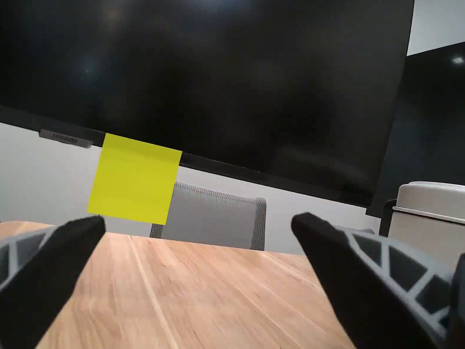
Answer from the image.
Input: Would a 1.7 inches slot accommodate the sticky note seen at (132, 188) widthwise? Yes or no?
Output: no
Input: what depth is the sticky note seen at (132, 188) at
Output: around 275 millimeters
